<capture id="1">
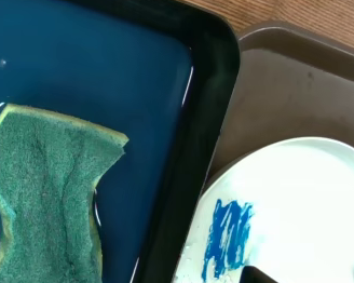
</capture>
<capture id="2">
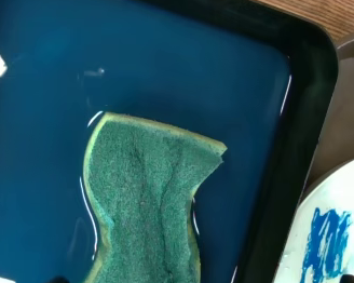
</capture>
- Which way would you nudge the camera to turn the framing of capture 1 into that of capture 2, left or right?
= left
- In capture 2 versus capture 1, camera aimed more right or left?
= left
